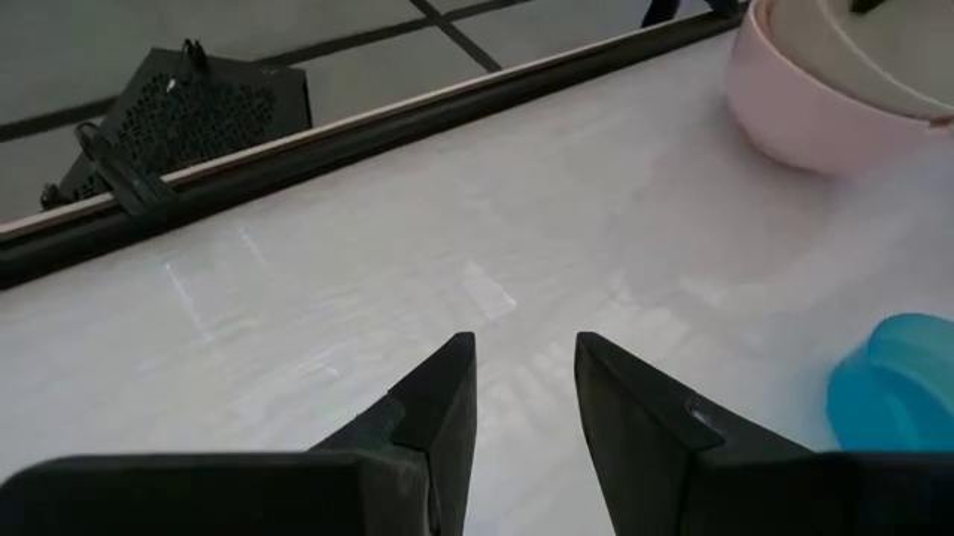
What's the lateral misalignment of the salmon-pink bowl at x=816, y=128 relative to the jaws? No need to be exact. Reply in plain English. The side offset from the fingertips to the salmon-pink bowl works out to 10 inches right.
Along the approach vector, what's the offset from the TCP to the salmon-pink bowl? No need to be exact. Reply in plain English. Along the tool axis, the salmon-pink bowl sits beyond the tool tip by 12 inches.
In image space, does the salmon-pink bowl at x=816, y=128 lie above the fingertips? Yes.
